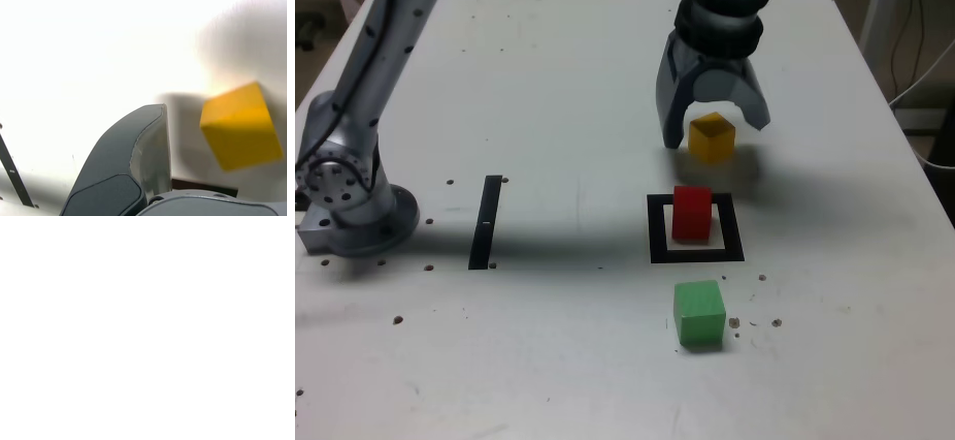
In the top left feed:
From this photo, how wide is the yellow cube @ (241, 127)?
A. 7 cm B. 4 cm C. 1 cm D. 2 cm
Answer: B
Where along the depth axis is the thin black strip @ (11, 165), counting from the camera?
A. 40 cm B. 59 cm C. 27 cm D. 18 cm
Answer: C
